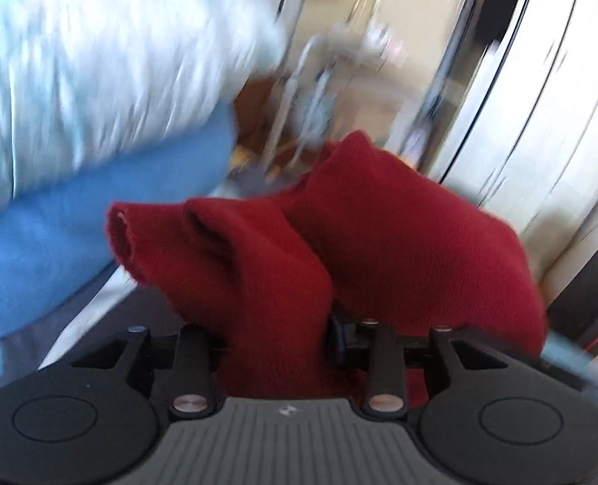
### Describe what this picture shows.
A black gripper holds a bunched-up red cloth in a room, with blue and pale patterned fabric stacked on the left and tall white doors in the blurry background on the right.

### Tell me which of the plain blue sheet at column 58, row 249 and the light blue patterned cover at column 58, row 70 sits nearer to the lens.
light blue patterned cover

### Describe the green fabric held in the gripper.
The fabric in the gripper is not green; it is a soft, bunched-up piece of dark red cloth.

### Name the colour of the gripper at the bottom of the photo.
Black and dark grey

